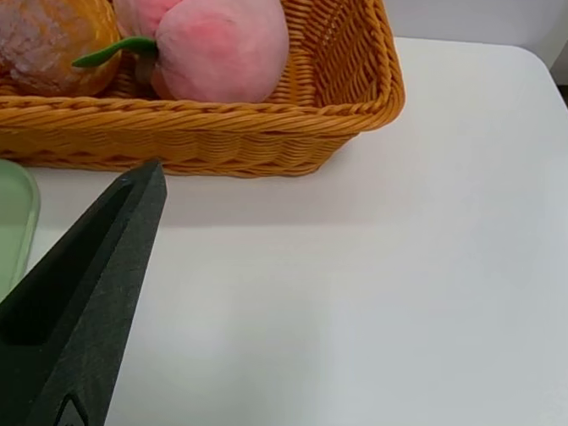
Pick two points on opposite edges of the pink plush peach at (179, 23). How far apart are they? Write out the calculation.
Real size ≈ 10.4 cm
Endpoints: (118, 23), (285, 23)
Apparent size = 285 − 118 = 167 px
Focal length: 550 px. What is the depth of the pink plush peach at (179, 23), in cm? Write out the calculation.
Depth = focal length × real size / apparent size = 550 × 10.4 / 167 = 34.3 cm
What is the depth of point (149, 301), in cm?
31.6
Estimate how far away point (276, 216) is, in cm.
36.9
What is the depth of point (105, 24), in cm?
34.3
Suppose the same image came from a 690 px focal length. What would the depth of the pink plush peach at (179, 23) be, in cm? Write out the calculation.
Depth = focal length × real size / apparent size = 690 × 10.4 / 167 = 43.0 cm
